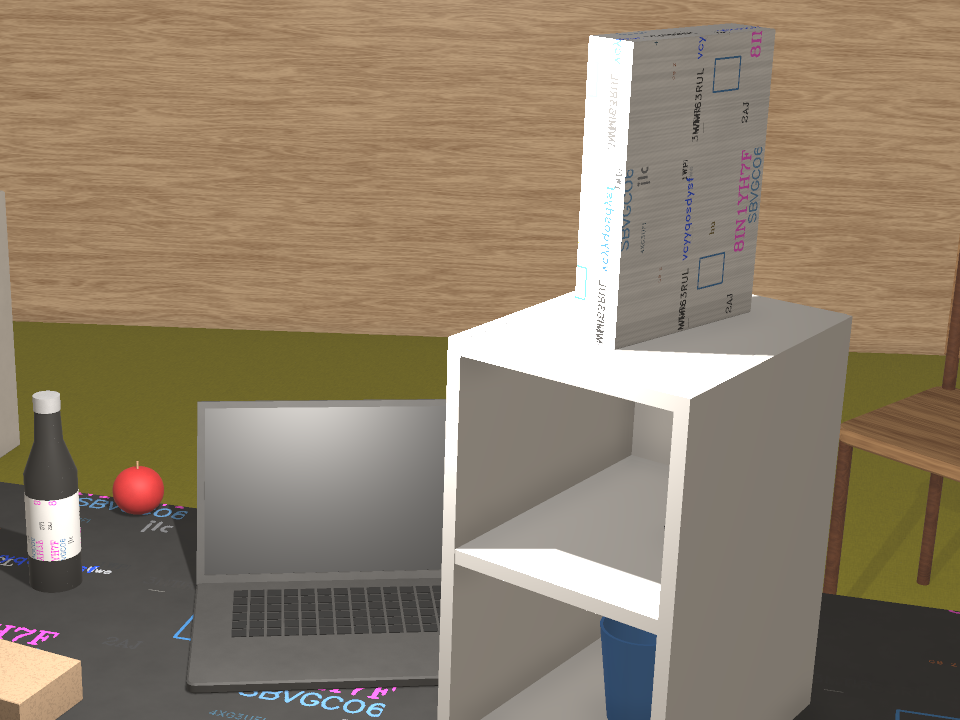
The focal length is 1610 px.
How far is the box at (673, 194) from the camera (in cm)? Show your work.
Real size ≈ 27.2 cm
Edge pixels: (666, 334), (682, 27)
Size in pixels = √((682 − 666)² + (334 − 27)²) = 307 px
Distance = focal length × real size ÷ size in pixels = 1610 × 27.2 ÷ 307 = 142.6 cm
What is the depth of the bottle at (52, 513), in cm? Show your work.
Real size ≈ 23.8 cm
Edge pixels: (46, 391), (56, 592)
Size in pixels = √((56 − 46)² + (592 − 391)²) = 201 px
Distance = focal length × real size ÷ size in pixels = 1610 × 23.8 ÷ 201 = 190.6 cm
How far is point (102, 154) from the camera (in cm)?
504.5
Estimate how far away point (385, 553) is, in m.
1.896
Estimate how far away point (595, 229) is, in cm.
140.4
